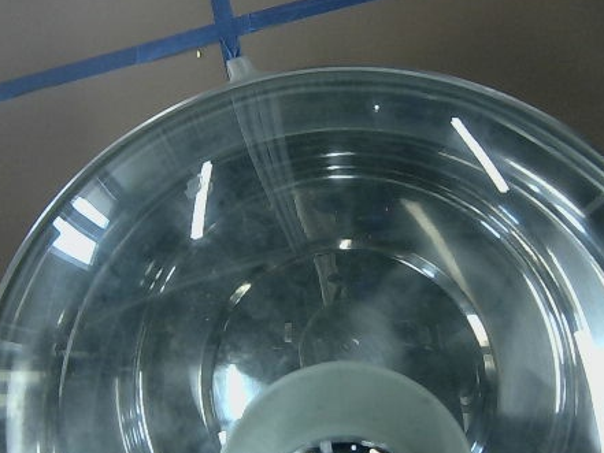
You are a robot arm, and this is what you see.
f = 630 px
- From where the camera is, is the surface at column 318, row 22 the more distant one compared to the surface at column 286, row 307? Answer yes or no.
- Yes
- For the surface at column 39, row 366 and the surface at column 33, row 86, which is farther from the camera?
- The surface at column 33, row 86
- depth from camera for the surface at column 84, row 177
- 20.5 cm
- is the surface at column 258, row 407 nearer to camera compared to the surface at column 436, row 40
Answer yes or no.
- Yes
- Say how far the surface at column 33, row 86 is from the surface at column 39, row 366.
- 18.9 cm
